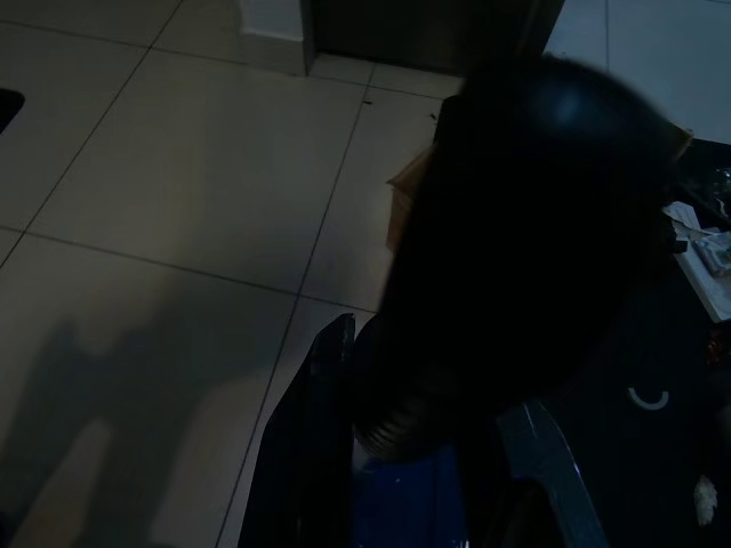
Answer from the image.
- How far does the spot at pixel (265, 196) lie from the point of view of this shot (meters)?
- about 0.898 m
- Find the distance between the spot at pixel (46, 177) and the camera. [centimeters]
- about 90.9 cm
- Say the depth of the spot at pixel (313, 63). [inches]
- about 41.6 in
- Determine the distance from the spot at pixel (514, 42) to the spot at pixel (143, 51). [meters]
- about 0.841 m
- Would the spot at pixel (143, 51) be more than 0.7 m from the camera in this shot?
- yes
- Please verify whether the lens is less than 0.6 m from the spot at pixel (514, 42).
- no
